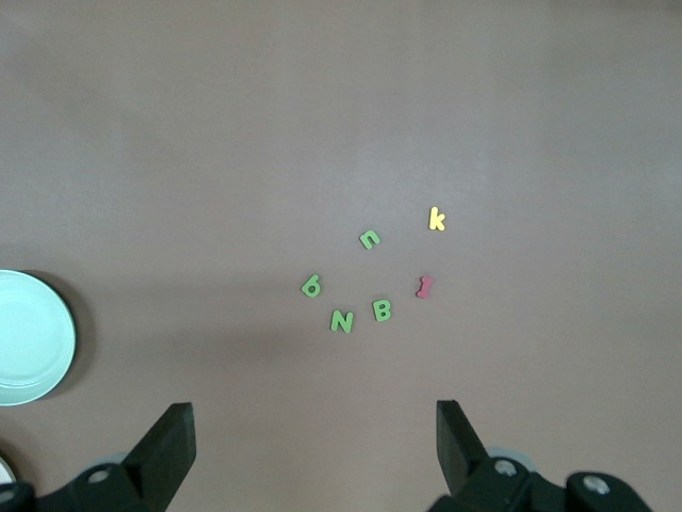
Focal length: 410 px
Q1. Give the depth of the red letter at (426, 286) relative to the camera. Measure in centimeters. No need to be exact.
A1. The depth is 63 cm.

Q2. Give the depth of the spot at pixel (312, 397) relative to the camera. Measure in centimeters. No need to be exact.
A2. The depth is 64 cm.

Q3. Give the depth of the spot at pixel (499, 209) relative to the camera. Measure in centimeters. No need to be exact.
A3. The depth is 63 cm.

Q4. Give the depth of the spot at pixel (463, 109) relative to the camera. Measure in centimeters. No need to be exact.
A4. The depth is 61 cm.

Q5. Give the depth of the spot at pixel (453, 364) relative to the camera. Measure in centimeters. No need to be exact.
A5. The depth is 64 cm.

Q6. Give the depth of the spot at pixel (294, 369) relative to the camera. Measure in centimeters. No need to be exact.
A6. The depth is 63 cm.

